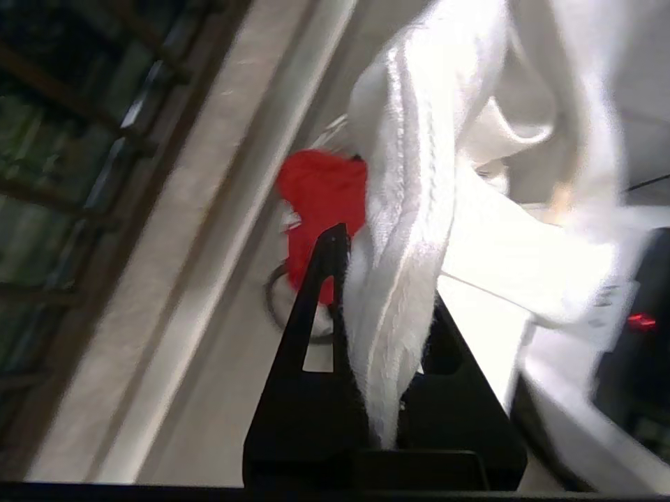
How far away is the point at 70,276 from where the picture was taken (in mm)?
693

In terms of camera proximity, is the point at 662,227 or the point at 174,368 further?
the point at 174,368

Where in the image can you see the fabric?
(393, 279)

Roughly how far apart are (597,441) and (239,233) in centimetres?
66.5

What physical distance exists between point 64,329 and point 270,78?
20.87 inches

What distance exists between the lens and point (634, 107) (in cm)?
85.0

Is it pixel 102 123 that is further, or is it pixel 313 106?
pixel 313 106

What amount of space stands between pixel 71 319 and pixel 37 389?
0.402ft

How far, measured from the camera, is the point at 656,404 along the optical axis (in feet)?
1.87

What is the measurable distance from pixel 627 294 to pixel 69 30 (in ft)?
2.56

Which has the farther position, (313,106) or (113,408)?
(313,106)

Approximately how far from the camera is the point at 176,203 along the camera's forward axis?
0.76m

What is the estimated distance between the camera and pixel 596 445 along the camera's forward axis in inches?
23.08

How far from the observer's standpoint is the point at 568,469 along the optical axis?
0.62m

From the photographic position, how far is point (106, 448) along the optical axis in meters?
0.73

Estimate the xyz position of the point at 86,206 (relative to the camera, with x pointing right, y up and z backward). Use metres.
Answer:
(-0.378, 0.068, -0.673)

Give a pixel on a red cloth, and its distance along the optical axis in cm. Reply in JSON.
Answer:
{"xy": [320, 195], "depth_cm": 58.1}

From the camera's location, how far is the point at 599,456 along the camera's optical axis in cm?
58.8

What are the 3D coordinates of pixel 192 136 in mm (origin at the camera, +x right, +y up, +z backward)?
(-243, 195, -761)
